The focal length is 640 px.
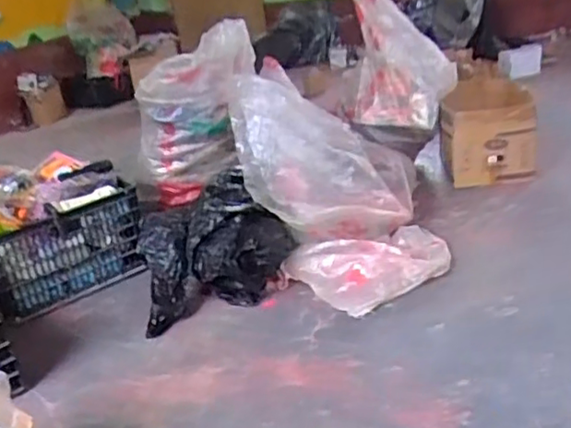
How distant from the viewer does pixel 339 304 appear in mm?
1702

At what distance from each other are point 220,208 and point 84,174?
50.8 cm

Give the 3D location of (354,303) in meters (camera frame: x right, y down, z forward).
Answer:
(0.181, 0.233, 1.669)

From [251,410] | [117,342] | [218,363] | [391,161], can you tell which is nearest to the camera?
[251,410]

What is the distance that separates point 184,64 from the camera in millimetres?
2143

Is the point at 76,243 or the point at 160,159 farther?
the point at 160,159

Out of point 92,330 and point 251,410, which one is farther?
point 92,330

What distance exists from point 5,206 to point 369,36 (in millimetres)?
1400

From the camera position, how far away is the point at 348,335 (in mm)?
1543

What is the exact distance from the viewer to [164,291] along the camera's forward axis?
1.734 m

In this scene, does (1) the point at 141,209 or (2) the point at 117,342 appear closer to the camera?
(2) the point at 117,342

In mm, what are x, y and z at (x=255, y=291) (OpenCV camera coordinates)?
(-82, 215, 1753)

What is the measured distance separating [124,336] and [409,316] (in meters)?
0.750

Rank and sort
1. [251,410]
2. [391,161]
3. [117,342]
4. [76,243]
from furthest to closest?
[391,161]
[76,243]
[117,342]
[251,410]

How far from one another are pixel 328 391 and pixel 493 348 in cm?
38.4

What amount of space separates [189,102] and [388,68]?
78.0cm

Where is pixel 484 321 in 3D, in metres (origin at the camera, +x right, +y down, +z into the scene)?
(0.474, 0.256, 1.530)

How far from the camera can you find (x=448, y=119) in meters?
2.284

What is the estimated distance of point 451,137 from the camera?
2.259m

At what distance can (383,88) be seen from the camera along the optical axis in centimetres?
238.8

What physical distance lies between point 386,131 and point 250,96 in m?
0.807

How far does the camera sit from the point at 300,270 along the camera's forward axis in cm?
184.4

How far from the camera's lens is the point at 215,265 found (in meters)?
1.692
